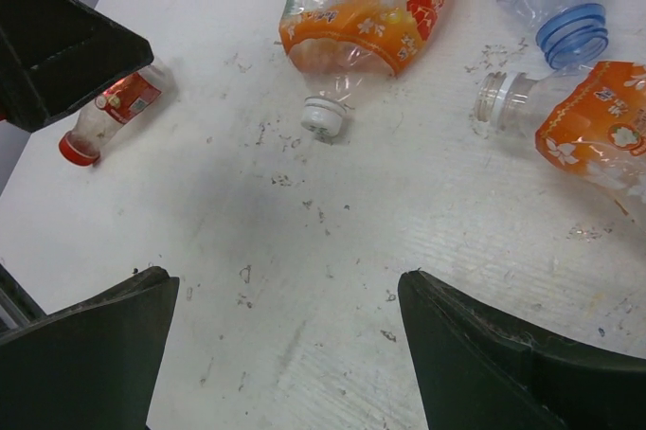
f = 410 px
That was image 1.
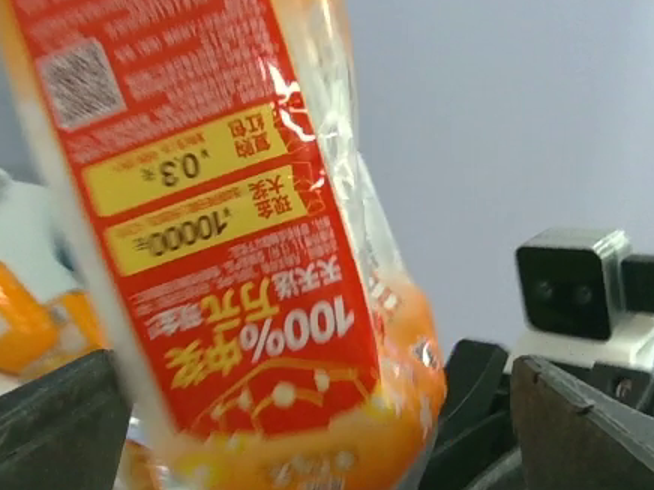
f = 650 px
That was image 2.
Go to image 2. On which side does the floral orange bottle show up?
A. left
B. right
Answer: A
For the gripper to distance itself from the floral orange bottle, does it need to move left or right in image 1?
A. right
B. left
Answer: B
